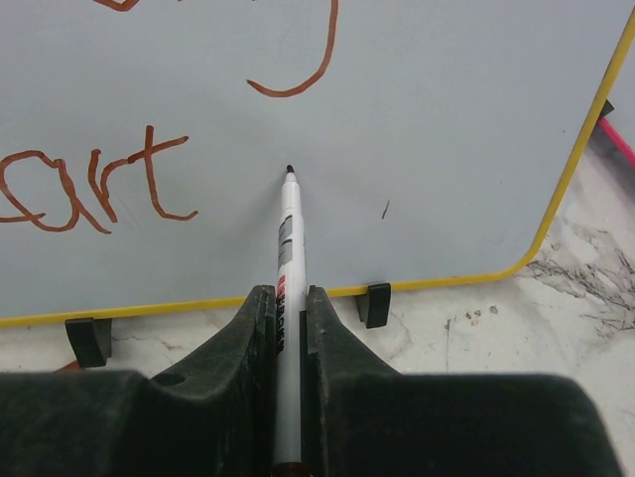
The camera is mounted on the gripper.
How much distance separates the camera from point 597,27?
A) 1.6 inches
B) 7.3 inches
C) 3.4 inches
B
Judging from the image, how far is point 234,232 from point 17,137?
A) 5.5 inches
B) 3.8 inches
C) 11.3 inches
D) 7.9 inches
B
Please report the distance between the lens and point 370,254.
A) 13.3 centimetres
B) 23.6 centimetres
B
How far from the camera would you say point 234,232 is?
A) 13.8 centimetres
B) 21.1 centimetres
B
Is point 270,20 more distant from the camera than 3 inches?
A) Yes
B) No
A
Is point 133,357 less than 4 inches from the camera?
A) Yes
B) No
B
